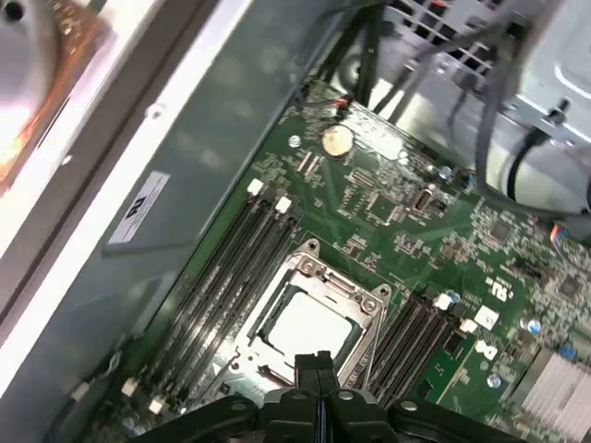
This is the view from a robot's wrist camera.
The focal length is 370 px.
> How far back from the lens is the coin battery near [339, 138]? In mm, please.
Roughly 235 millimetres.
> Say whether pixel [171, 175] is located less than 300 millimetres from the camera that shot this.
yes
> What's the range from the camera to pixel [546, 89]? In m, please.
It's about 0.159 metres away.
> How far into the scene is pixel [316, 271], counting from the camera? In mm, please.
Roughly 237 millimetres from the viewpoint.
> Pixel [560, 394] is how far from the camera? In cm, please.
Somewhere near 22.8 centimetres.
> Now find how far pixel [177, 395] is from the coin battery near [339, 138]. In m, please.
0.196 metres or so.
